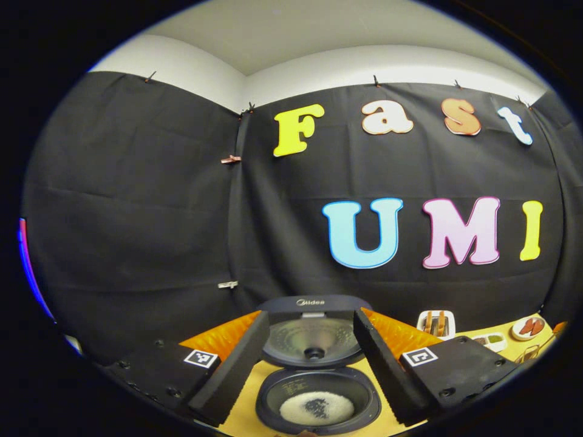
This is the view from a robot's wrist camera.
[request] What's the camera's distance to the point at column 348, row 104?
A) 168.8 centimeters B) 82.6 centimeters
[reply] B
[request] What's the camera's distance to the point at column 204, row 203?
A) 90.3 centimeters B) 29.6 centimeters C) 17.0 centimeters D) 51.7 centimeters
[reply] A
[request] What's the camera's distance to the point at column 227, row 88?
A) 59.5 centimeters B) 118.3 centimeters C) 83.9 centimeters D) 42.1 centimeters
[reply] B
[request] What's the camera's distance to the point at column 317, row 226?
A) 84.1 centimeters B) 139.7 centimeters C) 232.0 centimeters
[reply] A
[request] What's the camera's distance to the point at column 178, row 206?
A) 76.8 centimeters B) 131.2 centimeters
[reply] A
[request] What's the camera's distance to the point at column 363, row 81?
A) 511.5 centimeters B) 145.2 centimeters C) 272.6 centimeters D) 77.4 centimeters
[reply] D
